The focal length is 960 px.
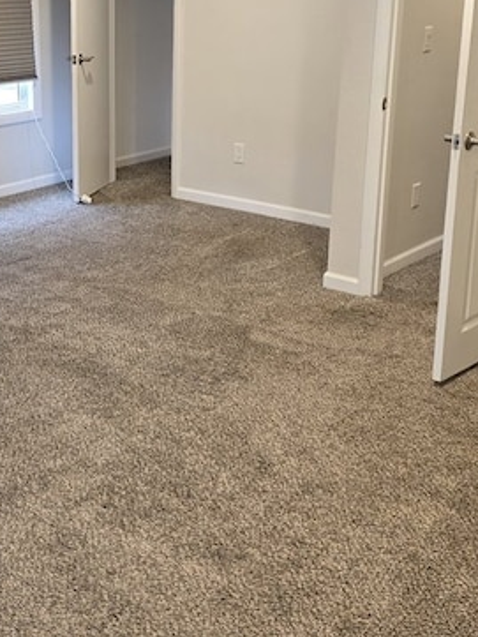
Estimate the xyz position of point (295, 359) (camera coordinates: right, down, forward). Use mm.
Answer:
(215, 154, 3916)

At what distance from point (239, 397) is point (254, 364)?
0.31 meters

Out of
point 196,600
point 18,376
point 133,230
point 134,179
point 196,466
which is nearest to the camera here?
point 196,600

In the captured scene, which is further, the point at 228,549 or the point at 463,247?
the point at 463,247

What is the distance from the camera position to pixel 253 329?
420 cm

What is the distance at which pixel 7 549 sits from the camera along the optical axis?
263cm

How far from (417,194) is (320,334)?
4.18 ft

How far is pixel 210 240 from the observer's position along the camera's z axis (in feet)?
17.9

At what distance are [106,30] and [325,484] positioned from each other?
4080 millimetres

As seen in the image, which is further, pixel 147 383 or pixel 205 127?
pixel 205 127

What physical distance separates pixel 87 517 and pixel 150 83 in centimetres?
490

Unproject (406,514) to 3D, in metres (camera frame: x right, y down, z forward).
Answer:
(0.47, 0.55, 2.91)

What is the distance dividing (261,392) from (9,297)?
1.47m

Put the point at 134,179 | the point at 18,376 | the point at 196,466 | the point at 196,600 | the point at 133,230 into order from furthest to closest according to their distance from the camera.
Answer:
the point at 134,179, the point at 133,230, the point at 18,376, the point at 196,466, the point at 196,600

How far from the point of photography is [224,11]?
18.9 feet

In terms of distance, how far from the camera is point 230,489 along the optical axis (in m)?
2.98

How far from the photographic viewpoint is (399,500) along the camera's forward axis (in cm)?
298

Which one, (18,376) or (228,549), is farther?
(18,376)

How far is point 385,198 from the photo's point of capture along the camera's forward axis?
4592 millimetres

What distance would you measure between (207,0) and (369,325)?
8.53 ft

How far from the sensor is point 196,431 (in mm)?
3311

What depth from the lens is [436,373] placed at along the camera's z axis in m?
3.74

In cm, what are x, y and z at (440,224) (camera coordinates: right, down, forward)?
(108, -52, 539)
